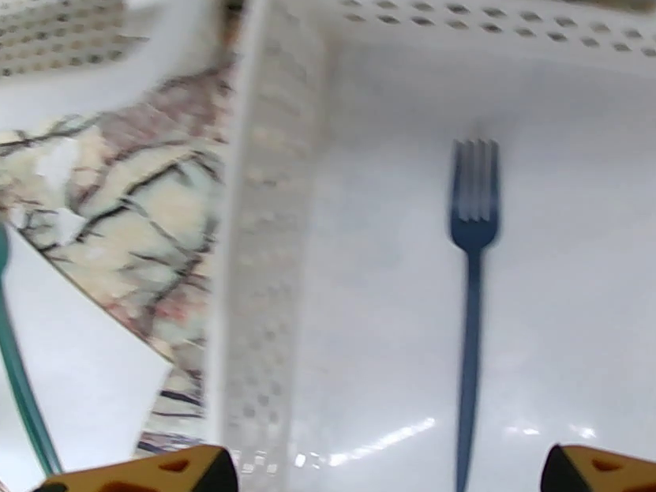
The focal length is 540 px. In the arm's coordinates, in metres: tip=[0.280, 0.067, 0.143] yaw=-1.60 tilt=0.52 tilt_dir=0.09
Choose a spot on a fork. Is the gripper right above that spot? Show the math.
Fork: pixel (475, 230)
Spot straight below the gripper: (423, 292)
Offset right in the picture ≈ 0.023 m
Offset up in the picture ≈ 0.028 m
Picture right, in the arm's axes = (cos(yaw), sin(yaw)) = (cos(-1.60), sin(-1.60)) = (-0.029, -1.000)
Picture up, in the arm's axes = (-sin(yaw), cos(yaw)) = (1.000, -0.029)
Move = offset right * picture right + offset up * picture up = 0.023 * (-0.029, -1.000) + 0.028 * (1.000, -0.029) = (0.027, -0.024) m
Target = tip + move = (0.280, 0.067) + (0.027, -0.024) = (0.307, 0.043) m
Distance to move = sqrt(0.027^2 + (-0.024)^2) = 0.036 m
Lined up (within 0.02 m)? 0.036 >= 0.02, so no
